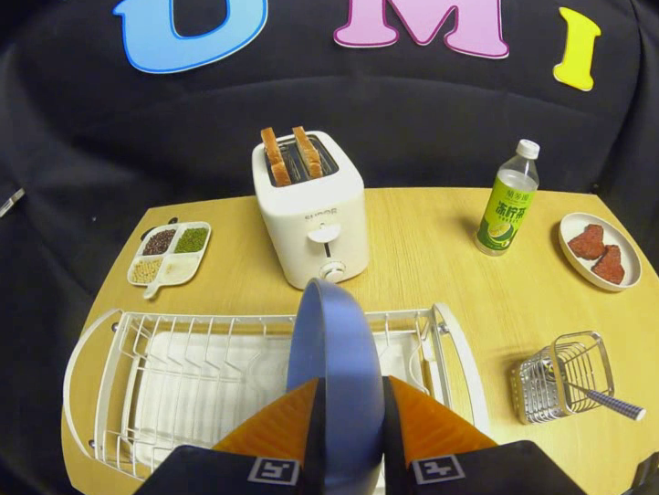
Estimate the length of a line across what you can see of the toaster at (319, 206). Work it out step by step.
Actual size ≈ 11.3 cm
Edges: (262, 217), (364, 198)
Size in pixels = sqrt((364 - 262)^2 + (217 - 198)^2) = 104 px
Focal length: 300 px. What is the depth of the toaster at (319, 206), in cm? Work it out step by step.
Depth = focal length * actual size / size in pixels = 300 * 11.3 / 104 = 32.6 cm
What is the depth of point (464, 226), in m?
0.505
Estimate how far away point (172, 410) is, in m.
0.266
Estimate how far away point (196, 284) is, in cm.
41.5
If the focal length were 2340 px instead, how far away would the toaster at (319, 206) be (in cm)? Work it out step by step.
Depth = focal length * actual size / size in pixels = 2340 * 11.3 / 104 = 254.2 cm
